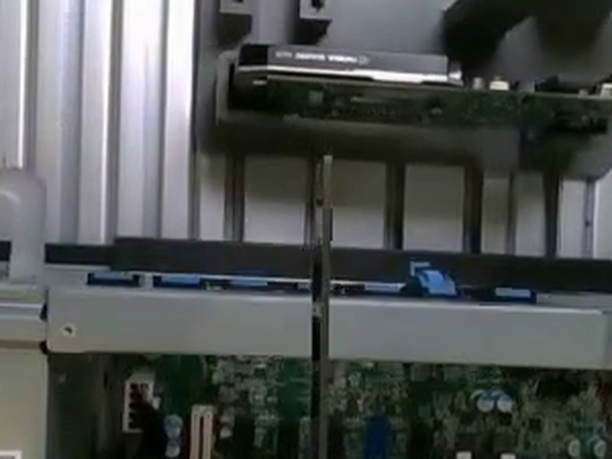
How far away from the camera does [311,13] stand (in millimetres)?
370

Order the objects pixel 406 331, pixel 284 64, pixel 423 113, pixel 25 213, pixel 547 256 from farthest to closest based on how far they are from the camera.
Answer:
1. pixel 547 256
2. pixel 423 113
3. pixel 284 64
4. pixel 25 213
5. pixel 406 331

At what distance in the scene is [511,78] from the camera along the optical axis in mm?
404

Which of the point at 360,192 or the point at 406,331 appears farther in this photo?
the point at 360,192

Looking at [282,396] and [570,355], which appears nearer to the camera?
[570,355]

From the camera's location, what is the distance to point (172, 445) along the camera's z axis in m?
0.362

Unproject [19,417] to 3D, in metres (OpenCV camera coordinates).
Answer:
(-0.080, 0.053, 0.217)

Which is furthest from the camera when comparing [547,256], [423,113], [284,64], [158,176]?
[547,256]

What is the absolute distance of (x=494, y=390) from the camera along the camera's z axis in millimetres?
387

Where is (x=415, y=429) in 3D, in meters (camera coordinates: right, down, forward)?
(0.052, 0.095, 0.381)

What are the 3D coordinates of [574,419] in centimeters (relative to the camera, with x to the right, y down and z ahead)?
(12.9, 9.2, 39.2)

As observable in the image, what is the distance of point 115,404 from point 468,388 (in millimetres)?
167

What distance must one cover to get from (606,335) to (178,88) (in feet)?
0.771

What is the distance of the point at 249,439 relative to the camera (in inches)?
14.61

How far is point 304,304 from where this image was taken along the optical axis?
22.4 centimetres

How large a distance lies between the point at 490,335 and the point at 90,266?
0.211 meters

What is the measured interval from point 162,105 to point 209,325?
193 millimetres

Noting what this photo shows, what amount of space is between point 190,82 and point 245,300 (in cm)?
19.5

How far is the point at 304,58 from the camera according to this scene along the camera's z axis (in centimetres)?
32.0

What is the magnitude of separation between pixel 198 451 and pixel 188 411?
2.1 cm

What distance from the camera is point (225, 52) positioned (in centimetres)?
35.3

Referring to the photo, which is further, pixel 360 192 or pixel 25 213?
pixel 360 192

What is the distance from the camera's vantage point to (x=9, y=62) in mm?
379
